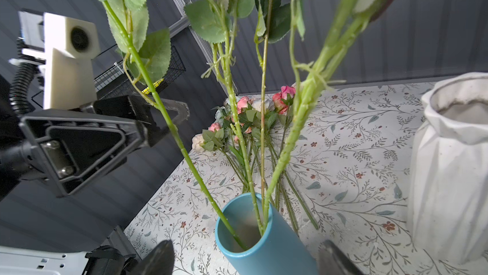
(1) Horizontal alignment with the olive-green flower stem seen at (128, 39) requires moving which way, left or right?
Solution: left
(2) In this picture, the white ribbed vase seen at (470, 164) is left of the gripper or right?
Solution: right
(3) Vertically, in the tool's frame, how far is it from the tool tip's line to the blue vase seen at (276, 266) (cm)?
Solution: down: 11.5
(4) Measured only along the gripper's pointing direction, how far away from the fingertips is the olive-green flower stem seen at (128, 39) (cm)? Number only.
Solution: 11.5
(5) Is the target, the blue vase seen at (276, 266), left or right of where the fingers are?
Solution: right
(6) Looking down the gripper's axis, how far ahead of the tips is the white ribbed vase seen at (470, 164) (cm)? Number only.
Solution: 7.3
